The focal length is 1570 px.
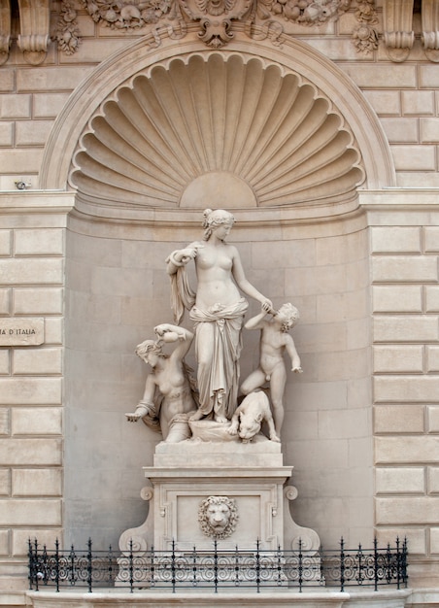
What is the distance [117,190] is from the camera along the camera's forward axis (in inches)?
742

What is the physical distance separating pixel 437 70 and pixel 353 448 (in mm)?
4488

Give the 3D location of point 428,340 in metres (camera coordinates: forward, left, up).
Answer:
(17.66, -2.36, -0.41)

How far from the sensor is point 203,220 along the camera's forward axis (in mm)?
18547

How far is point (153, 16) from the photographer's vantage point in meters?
18.3

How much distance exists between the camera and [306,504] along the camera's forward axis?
18.2 m

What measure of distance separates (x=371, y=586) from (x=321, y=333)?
3139 mm

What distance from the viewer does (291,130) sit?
18.7 m

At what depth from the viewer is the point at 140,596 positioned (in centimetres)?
1616

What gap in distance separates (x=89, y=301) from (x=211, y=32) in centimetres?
345

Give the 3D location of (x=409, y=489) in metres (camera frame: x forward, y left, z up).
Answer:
(17.38, -2.11, -2.05)

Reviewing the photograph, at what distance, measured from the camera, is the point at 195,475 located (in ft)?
57.1

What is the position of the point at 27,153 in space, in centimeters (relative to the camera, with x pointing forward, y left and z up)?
(1802, 221, 173)

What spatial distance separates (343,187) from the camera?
18578mm

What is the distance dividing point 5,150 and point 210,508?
473 centimetres

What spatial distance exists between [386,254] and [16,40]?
499 centimetres

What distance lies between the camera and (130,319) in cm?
1877

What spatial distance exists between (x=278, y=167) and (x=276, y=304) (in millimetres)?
1666
